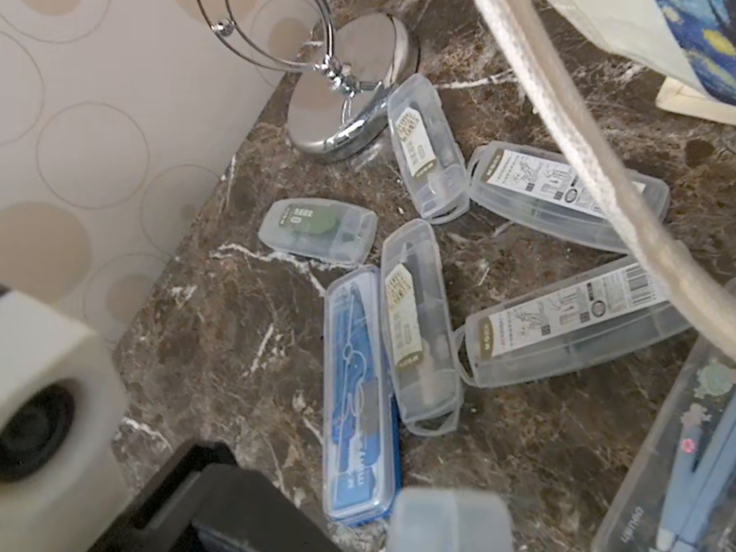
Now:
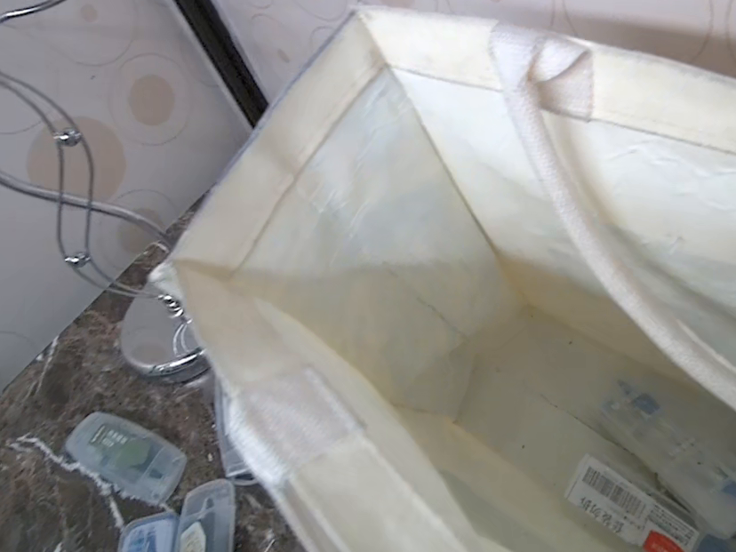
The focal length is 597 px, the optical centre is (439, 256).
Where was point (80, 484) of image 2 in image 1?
[280, 269]
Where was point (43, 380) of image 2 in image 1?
[230, 194]
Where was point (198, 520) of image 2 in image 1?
[400, 263]
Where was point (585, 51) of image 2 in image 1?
out of view
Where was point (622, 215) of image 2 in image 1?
out of view
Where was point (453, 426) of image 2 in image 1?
hidden
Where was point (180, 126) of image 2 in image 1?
out of view
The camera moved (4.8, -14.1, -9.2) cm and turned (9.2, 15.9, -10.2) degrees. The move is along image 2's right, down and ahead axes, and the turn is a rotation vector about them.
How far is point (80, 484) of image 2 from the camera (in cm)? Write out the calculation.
Same point in image 1: (280, 269)
Lens distortion: small, but non-square pixels can throw off triangulation
Depth ~ 54.3 cm
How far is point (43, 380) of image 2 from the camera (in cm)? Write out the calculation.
Same point in image 1: (230, 194)
Lens distortion: small, but non-square pixels can throw off triangulation
Depth ~ 63.5 cm
